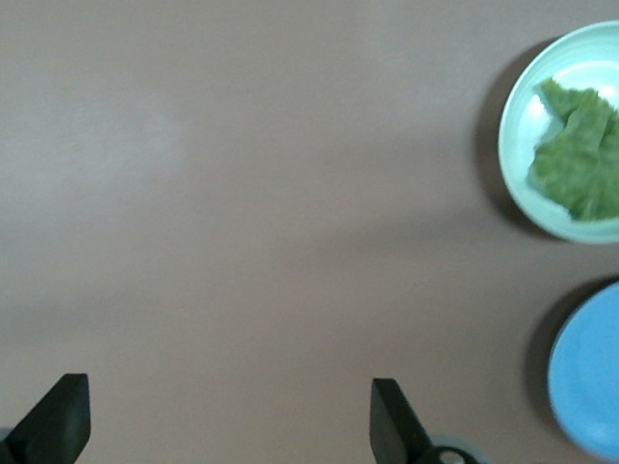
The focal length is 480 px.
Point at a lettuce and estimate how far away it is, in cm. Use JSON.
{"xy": [591, 154], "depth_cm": 43.4}
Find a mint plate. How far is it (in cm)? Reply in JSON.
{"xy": [591, 48], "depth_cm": 43.1}
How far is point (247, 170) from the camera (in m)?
0.463
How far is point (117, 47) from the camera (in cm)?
44.6
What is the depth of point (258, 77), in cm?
45.0
